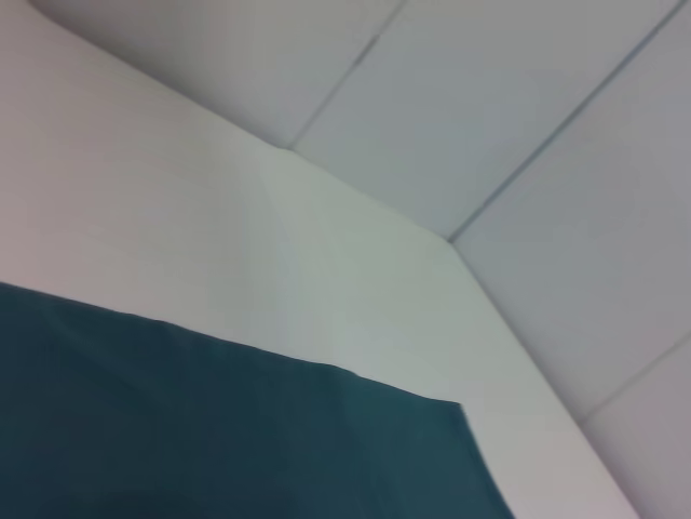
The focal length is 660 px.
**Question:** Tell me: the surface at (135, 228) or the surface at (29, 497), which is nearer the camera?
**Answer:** surface at (29, 497)

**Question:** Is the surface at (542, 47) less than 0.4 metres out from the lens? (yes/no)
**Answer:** no

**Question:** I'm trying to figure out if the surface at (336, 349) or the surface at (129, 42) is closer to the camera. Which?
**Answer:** surface at (336, 349)

